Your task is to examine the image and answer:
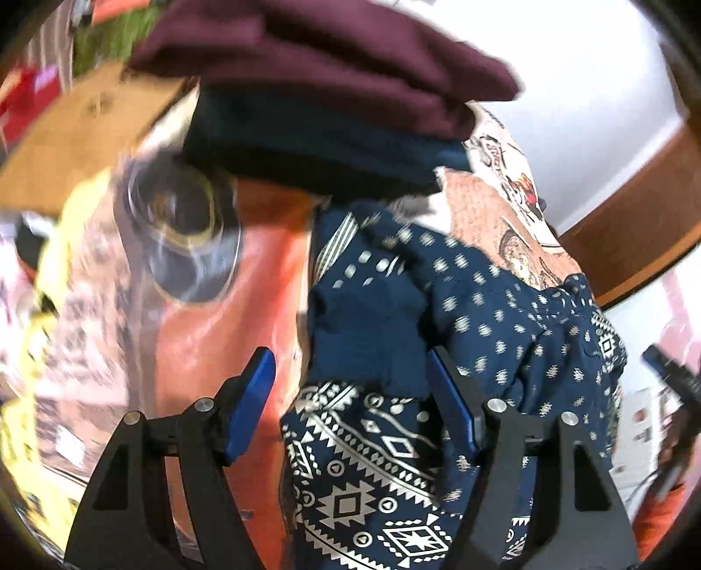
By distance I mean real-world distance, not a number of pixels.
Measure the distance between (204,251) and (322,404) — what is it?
0.133 meters

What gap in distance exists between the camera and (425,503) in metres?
0.123

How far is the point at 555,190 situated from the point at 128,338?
2309 mm

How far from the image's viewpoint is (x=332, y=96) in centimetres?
12.8

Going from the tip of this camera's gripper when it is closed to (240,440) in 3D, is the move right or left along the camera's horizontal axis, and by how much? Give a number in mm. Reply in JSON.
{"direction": "left", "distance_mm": 34}

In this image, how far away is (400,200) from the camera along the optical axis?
0.286m

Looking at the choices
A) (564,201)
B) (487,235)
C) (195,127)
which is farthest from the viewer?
(564,201)

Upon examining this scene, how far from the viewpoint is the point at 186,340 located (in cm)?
14.9

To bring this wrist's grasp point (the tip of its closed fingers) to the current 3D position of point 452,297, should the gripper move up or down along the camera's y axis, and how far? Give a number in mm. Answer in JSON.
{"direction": "up", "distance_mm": 25}

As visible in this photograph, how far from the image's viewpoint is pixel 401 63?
4.83 inches

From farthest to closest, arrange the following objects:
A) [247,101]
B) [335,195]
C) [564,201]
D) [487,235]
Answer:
1. [564,201]
2. [487,235]
3. [335,195]
4. [247,101]

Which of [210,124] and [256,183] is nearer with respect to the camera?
[210,124]

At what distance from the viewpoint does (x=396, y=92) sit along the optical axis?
13.5cm

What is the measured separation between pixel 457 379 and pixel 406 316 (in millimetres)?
111

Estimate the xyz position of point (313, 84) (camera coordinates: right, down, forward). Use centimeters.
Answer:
(-2.1, -10.8, 11.5)

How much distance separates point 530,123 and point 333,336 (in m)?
1.756

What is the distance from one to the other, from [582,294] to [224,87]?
0.445 meters

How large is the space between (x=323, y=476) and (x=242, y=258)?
0.533 feet

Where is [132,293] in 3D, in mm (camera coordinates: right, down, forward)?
(-146, 7, 136)

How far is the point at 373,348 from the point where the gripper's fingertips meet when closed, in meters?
0.049

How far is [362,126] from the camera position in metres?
0.164

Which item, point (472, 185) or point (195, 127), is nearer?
point (195, 127)

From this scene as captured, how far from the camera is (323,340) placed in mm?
171

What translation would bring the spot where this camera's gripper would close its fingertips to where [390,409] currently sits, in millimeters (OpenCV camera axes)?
(27, 50, 37)

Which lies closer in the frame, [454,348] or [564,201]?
[454,348]

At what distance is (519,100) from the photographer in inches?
40.14

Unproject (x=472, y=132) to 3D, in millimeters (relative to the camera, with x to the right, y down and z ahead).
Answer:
(111, -139, 201)
